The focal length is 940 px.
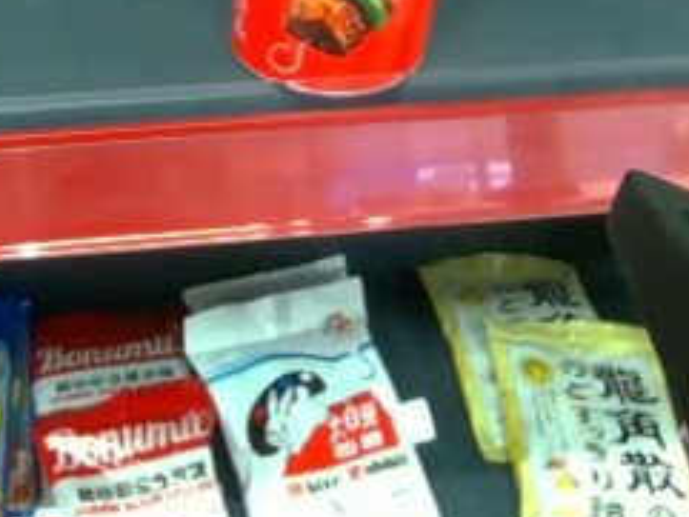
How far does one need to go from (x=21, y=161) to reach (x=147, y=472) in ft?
1.28

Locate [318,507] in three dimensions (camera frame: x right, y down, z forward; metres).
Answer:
(-0.020, 0.167, 0.634)

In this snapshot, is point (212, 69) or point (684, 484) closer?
point (212, 69)

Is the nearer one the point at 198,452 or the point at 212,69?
the point at 212,69

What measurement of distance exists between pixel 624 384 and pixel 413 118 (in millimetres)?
509

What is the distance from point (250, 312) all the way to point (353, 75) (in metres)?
0.42

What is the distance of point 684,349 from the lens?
120 mm

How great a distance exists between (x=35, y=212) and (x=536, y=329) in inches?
21.65

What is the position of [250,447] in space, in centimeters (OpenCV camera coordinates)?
(-6.7, 13.0, 64.3)

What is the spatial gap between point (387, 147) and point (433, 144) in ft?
0.05

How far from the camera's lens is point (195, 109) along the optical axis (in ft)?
0.93

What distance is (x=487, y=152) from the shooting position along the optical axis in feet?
1.01

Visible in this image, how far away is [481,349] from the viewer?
29.64 inches

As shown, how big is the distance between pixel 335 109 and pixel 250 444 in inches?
15.64

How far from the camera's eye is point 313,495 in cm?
63.6

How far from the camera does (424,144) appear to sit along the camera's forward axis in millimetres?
301

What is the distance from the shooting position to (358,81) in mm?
293

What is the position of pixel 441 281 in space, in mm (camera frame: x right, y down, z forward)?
(74, 19, 790)

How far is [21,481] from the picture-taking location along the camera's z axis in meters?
0.62

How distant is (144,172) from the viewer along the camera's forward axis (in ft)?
0.92
